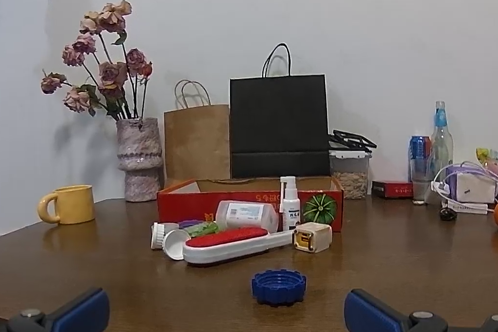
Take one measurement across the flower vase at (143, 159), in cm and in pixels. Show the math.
Actual size ≈ 12.5 cm
Endpoints: (119, 161), (162, 159)
Apparent size = √((162 − 119)² + (161 − 159)²) = 43 px
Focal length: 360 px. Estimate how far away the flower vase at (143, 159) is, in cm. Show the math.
Depth = focal length × actual size / apparent size = 360 × 12.5 / 43 = 104.7 cm
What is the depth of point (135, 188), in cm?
101.9
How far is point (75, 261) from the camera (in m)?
0.50
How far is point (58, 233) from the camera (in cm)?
68.3
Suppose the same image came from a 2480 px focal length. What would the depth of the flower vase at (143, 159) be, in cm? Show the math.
Depth = focal length × actual size / apparent size = 2480 × 12.5 / 43 = 720.9 cm
